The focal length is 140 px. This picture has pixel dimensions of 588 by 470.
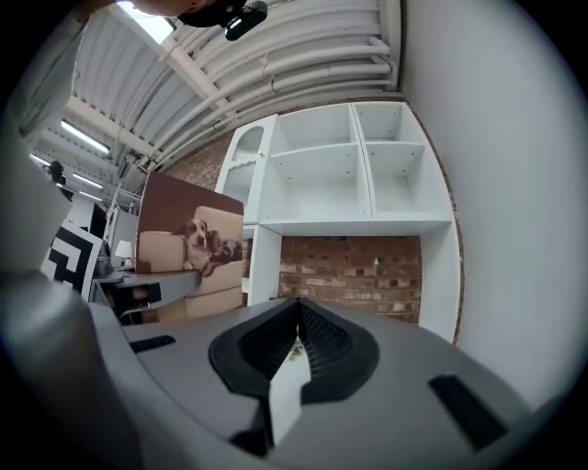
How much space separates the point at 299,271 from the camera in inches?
28.59

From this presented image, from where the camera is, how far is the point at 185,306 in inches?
5.24

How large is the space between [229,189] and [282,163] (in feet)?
0.93

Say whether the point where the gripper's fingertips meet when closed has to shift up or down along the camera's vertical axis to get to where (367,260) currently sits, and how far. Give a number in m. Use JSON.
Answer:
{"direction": "down", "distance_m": 0.084}

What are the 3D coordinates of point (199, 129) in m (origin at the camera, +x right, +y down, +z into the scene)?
(-1.235, -1.308, 1.317)

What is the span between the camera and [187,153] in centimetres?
170.5

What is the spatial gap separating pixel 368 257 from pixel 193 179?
1.92 metres

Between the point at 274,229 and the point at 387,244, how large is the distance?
549 mm

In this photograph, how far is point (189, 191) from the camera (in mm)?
150

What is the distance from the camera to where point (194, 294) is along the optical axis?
0.481 ft

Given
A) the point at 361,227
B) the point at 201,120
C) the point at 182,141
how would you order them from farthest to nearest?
the point at 182,141
the point at 201,120
the point at 361,227

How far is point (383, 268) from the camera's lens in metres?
0.60

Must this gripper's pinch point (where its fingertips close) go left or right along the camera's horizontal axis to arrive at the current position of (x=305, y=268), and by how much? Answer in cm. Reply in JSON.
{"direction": "right", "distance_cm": 5.3}

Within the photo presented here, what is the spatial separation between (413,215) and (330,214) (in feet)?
1.26

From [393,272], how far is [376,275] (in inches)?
3.51

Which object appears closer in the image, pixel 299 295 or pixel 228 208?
pixel 228 208

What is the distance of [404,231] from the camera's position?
493 millimetres

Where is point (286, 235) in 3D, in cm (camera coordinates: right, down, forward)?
(-5.5, 1.7, 72.0)

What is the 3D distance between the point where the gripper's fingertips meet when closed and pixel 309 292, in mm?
637

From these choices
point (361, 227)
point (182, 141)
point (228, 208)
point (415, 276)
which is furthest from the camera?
point (182, 141)

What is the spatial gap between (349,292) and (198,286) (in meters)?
0.65

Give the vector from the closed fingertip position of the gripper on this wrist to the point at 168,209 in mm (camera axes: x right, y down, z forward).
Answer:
(-140, -79, 19)

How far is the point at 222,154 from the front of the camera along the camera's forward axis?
1284 mm

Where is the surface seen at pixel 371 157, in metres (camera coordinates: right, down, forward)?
(0.324, -0.324, 0.516)

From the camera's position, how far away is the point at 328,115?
611 millimetres

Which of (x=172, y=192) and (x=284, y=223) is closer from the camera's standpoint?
(x=172, y=192)

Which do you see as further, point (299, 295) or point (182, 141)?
point (182, 141)
